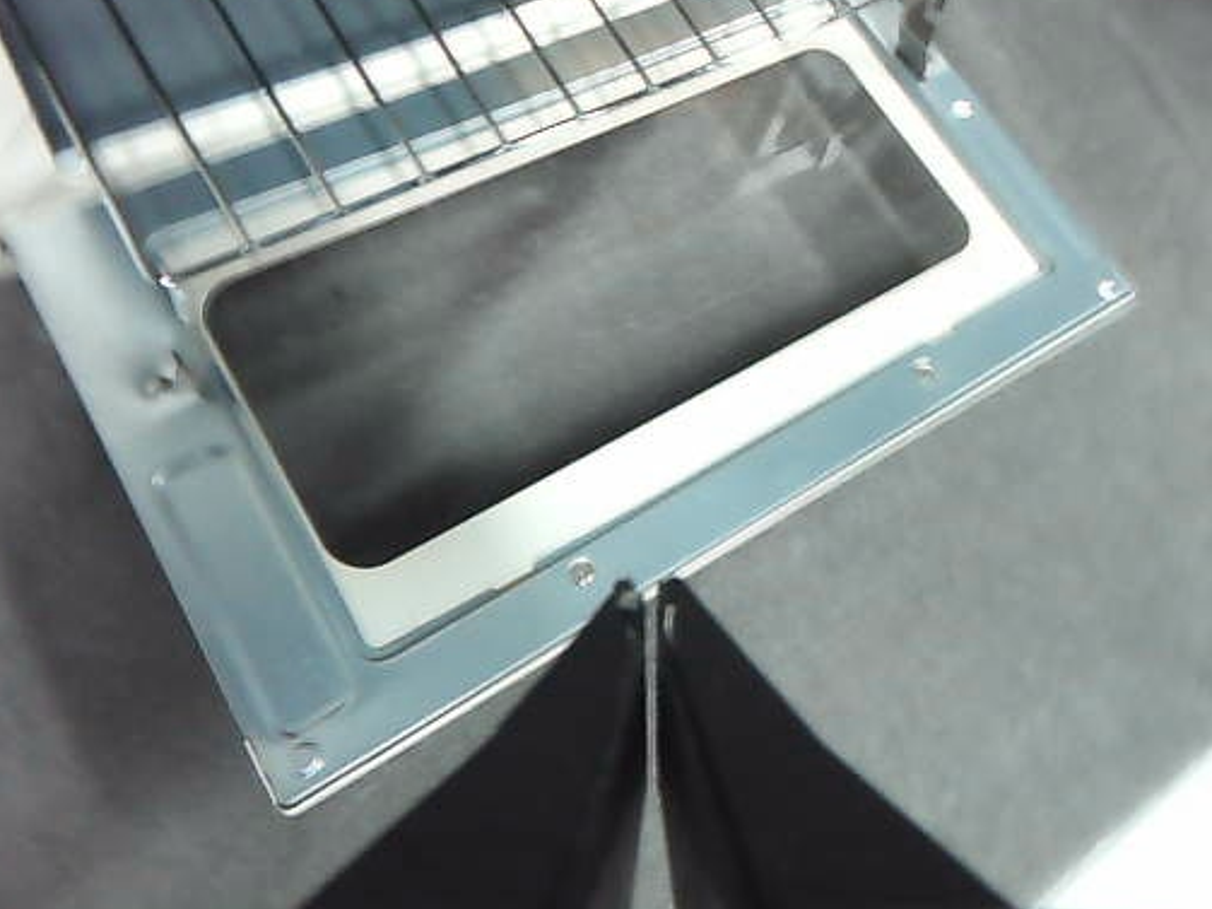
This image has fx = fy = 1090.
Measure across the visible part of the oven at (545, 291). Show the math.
Actual size ≈ 32.3 cm
Endpoints: (30, 291), (1131, 291)
Apparent size = 1131 − 30 = 1101 px
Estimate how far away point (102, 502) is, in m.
0.293
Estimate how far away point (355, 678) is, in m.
0.250
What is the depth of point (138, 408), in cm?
26.4
